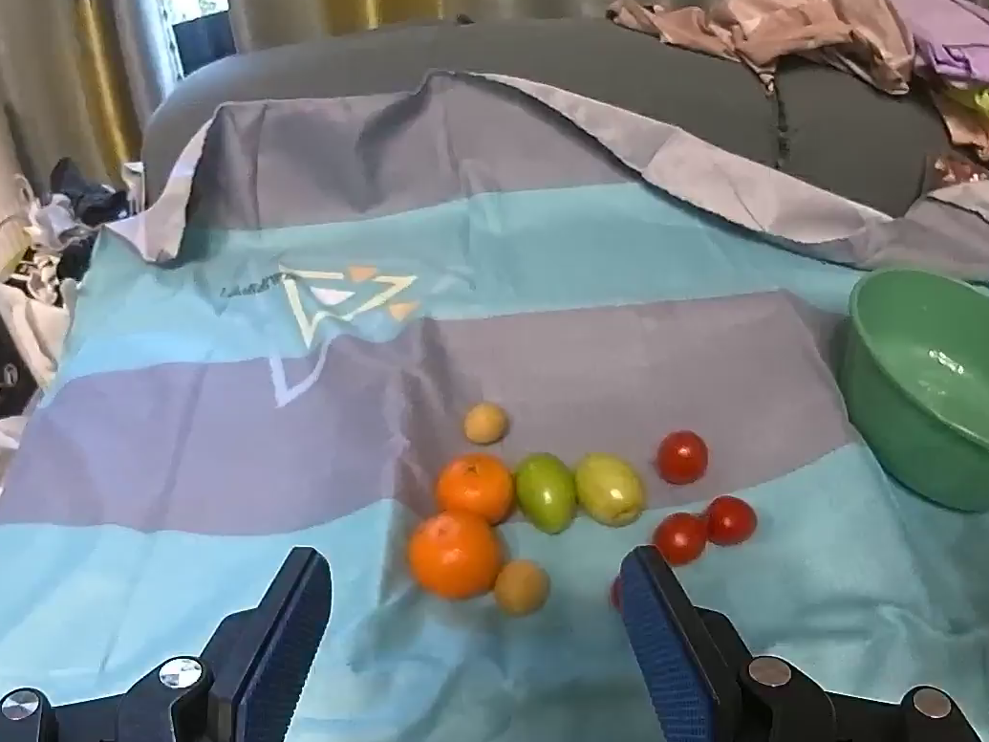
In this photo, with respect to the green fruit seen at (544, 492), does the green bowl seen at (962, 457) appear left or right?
right

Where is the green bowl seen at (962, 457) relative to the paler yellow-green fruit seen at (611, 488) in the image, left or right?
right

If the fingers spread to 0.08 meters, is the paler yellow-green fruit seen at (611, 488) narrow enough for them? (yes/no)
yes

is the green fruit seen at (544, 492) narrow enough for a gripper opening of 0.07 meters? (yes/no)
yes

